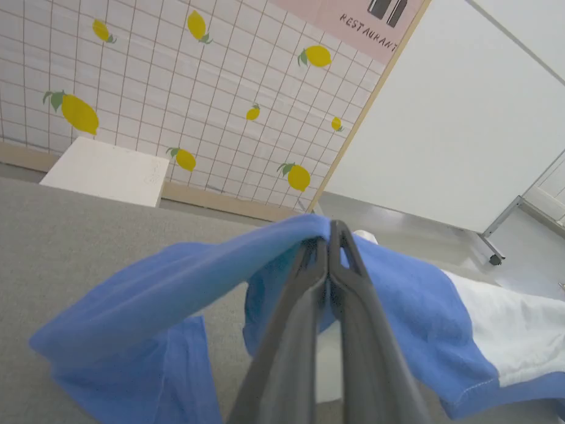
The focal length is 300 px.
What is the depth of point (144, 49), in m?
0.662
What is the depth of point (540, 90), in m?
1.186
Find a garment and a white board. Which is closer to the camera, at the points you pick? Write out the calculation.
Garment: at (501, 346), depth ≈ 18.1 cm
White board: at (473, 120), depth ≈ 120.7 cm
Comparison: 18.1 < 120.7
Answer: garment
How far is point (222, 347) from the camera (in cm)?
28.0
